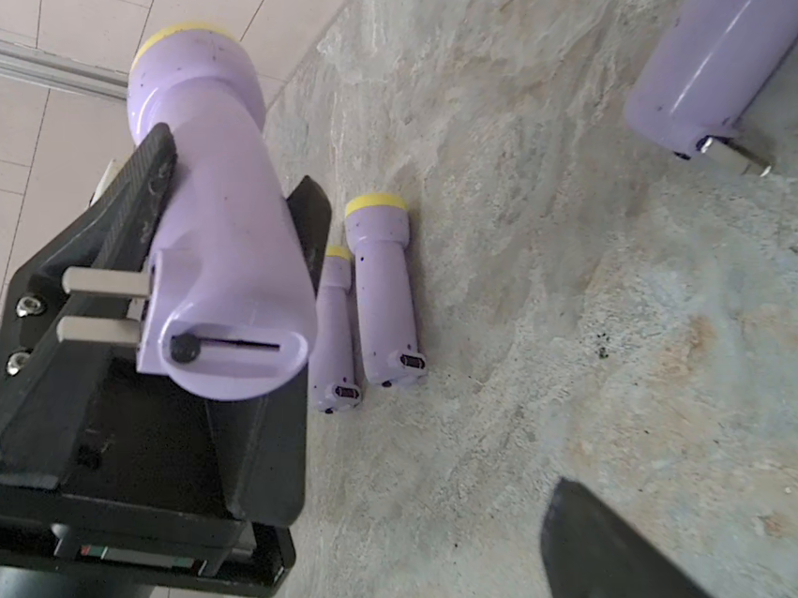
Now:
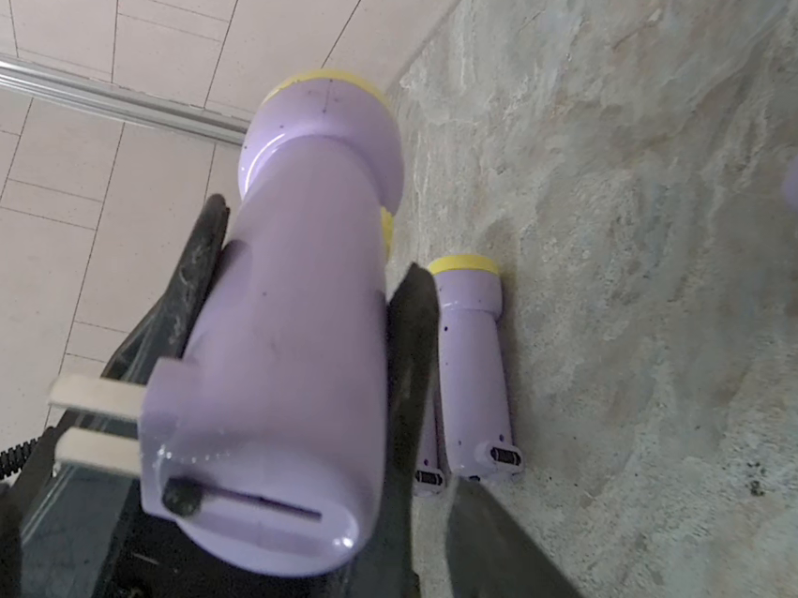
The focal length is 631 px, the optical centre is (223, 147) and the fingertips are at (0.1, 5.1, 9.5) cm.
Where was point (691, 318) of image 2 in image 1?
[558, 228]
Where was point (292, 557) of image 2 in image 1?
[255, 380]
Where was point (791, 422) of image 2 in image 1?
[628, 298]
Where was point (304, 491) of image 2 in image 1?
[277, 329]
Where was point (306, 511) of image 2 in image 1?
[270, 345]
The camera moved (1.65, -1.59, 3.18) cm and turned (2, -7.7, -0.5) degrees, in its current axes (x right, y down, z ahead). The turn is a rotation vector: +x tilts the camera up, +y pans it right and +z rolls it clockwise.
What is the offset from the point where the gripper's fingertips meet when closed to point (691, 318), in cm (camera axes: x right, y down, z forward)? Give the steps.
In image 1: (558, 228)
Lens distortion: small, but non-square pixels can throw off triangulation
Depth ≈ 27.1 cm
Right of the camera ≈ 20.2 cm
Down from the camera ≈ 6.8 cm
From the fingertips = (right, down, depth) - fingertips = (20.2, 6.8, 27.1) - (0.1, 5.1, 9.5) = (20.1, 1.7, 17.6) cm
Between the fingers? no
